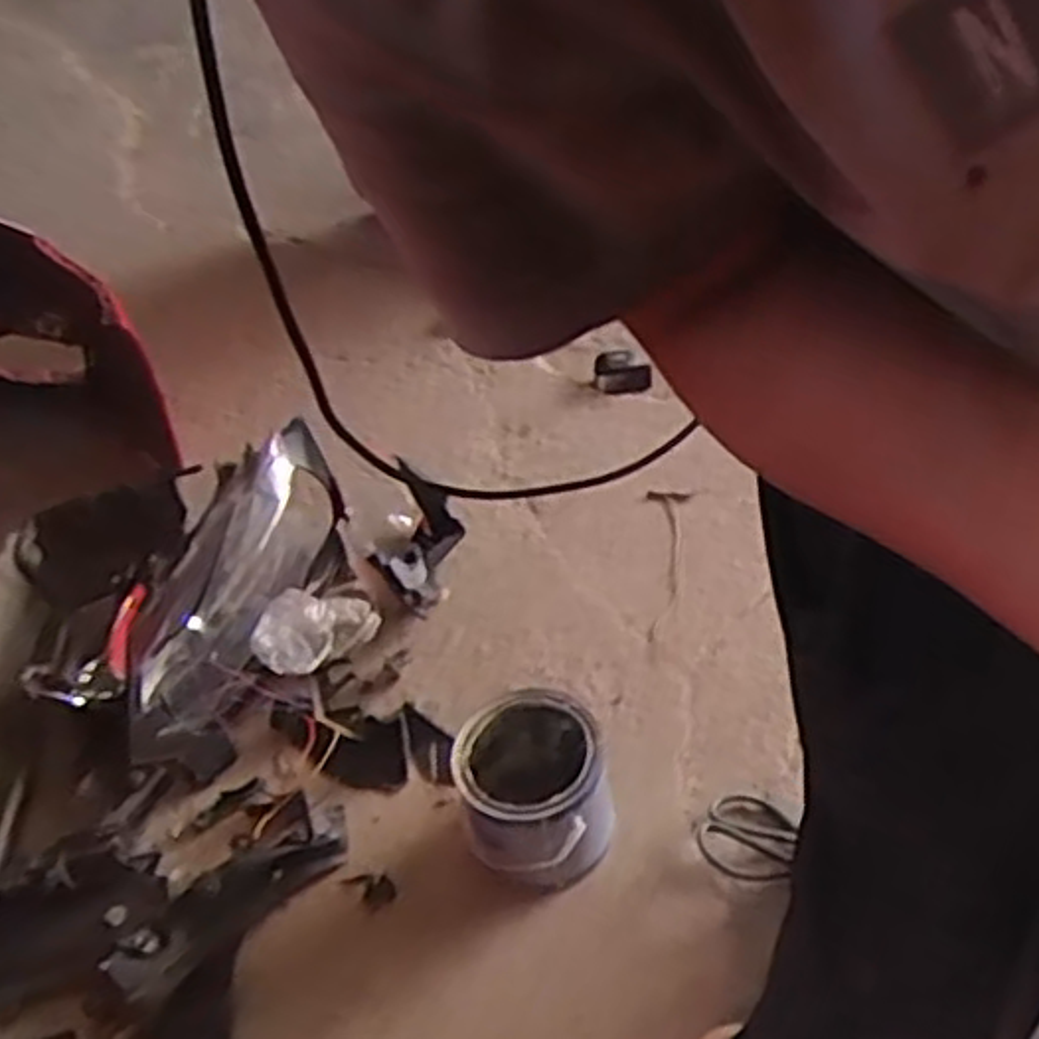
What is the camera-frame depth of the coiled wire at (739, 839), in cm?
120.3
